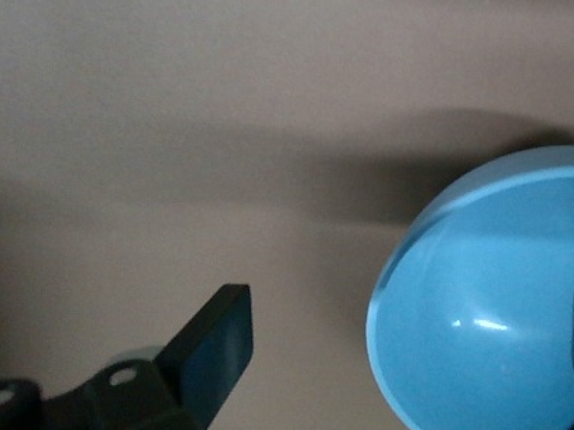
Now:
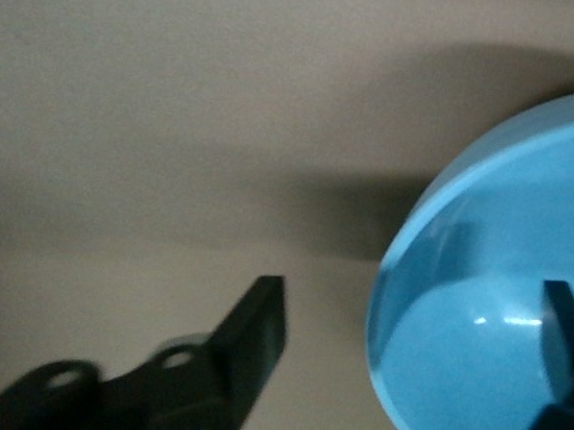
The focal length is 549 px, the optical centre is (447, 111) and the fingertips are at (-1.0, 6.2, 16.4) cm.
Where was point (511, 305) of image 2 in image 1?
[484, 312]
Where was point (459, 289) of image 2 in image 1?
[440, 298]
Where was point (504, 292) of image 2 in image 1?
[478, 301]
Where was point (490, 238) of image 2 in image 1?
[467, 257]
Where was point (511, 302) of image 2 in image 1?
[484, 309]
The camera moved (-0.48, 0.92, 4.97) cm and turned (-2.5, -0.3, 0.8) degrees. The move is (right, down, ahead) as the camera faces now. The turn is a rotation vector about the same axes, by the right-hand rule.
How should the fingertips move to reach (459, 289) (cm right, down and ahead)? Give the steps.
Match in image 1: (440, 298)
Lens distortion: small
Corrected for the turn = (440, 298) rotated by (2.5, 0.3, -0.8) degrees = (445, 272)
Shift in y = 272 - 289 = -17 px
Pixels from centre = 272 - 111 = 161 px
Depth = (focal length * move down - pixels from centre * move ahead) / shift = (549 * 0.92 - 161 * 4.97) / (-17) = (505.08 - 800.17) / (-17) = -295.09 / (-17) = 17.4 cm
Right of the camera = (x - centre x) * depth / focal length = (459 - 447) * 17.4 / 549 = 0.4 cm
Down from the camera = (y - centre y) * depth / focal length = (289 - 111) * 17.4 / 549 = 5.6 cm
Offset = (right, down, depth) - fingertips = (0.4, 5.6, 17.4) - (-1.0, 6.2, 16.4) = (1.4, -0.6, 1.0) cm
Is that point where the fingertips would close? maybe
